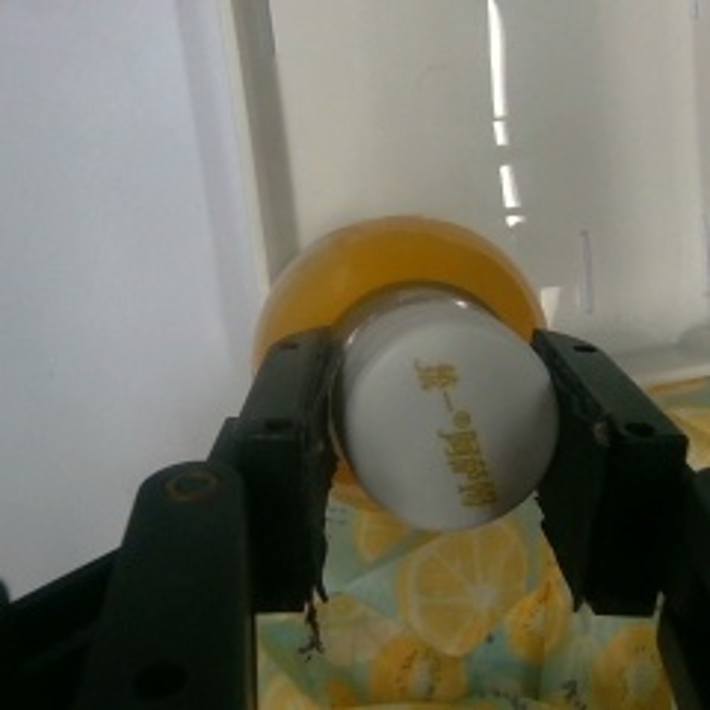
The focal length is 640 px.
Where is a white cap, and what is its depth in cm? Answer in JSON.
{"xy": [448, 412], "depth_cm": 8.9}
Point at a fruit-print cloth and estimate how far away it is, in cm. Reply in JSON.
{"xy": [451, 628], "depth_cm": 18.9}
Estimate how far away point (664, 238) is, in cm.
27.1
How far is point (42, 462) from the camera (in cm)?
25.6
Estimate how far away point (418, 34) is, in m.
0.247
